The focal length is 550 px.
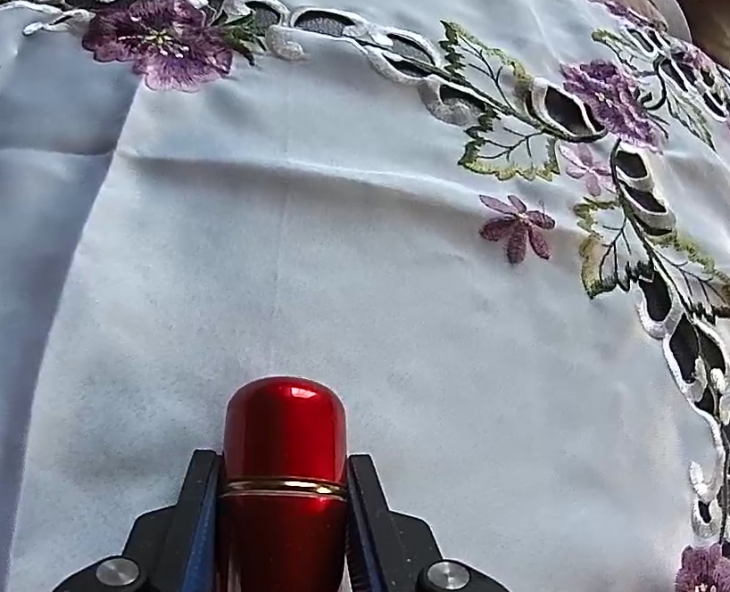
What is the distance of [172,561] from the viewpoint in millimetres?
75

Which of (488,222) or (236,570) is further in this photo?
(488,222)

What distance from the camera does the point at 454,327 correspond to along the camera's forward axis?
156 mm

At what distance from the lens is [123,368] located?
0.12m

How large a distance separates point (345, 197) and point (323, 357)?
53 mm

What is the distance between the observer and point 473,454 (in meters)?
0.14

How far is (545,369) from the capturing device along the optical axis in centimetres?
15.8

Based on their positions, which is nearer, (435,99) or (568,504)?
(568,504)

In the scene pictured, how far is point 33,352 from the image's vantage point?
0.12 metres

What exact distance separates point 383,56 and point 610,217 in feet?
0.36

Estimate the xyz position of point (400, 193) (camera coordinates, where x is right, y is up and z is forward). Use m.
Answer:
(0.012, 0.033, 0.173)

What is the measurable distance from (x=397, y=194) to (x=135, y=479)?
11.4 centimetres

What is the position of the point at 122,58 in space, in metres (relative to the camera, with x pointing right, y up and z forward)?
(-0.083, 0.086, 0.168)

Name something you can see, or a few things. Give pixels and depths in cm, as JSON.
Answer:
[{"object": "shiny red capsule-shaped case", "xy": [283, 541], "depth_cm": 9.5}]

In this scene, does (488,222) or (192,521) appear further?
(488,222)

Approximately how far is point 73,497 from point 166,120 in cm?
11.6

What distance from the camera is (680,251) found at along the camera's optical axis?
20.8cm

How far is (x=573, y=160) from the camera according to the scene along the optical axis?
0.21 meters
